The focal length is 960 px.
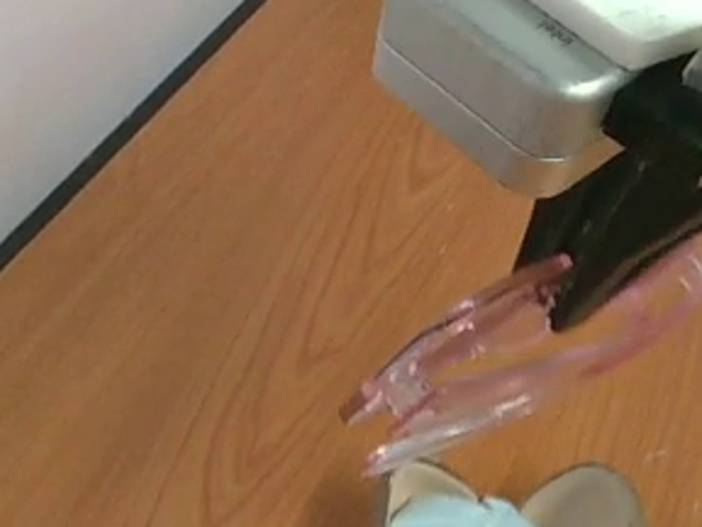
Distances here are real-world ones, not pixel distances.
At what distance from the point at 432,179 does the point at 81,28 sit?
0.245 m

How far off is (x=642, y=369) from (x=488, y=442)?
8.3cm

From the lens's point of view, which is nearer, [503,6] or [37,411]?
[503,6]

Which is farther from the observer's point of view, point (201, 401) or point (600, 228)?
point (201, 401)

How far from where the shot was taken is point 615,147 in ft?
0.504

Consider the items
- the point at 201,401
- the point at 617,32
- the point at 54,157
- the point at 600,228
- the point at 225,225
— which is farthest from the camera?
the point at 54,157

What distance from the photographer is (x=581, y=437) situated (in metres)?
0.429

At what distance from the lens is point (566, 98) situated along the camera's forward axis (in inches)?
5.48

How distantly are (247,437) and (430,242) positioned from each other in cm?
15.7

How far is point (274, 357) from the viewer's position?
474 mm

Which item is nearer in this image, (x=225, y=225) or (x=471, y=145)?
(x=471, y=145)

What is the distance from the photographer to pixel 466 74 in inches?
5.88

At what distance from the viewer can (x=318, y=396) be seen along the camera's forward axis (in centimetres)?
45.4

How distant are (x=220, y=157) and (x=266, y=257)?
100 mm

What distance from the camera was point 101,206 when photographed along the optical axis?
57.0cm

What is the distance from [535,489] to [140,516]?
170 mm

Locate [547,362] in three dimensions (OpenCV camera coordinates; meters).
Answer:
(0.048, 0.025, 0.244)

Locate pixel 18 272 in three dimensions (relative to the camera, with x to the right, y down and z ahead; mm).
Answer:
(-192, 5, 532)

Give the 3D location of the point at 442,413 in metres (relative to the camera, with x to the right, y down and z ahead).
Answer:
(0.022, 0.038, 0.243)

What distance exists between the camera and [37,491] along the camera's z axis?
42.1 centimetres

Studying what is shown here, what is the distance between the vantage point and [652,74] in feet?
0.460

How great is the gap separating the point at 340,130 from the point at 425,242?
11.8cm

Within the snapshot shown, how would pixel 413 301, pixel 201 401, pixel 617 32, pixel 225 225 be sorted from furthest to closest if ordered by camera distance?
pixel 225 225 → pixel 413 301 → pixel 201 401 → pixel 617 32
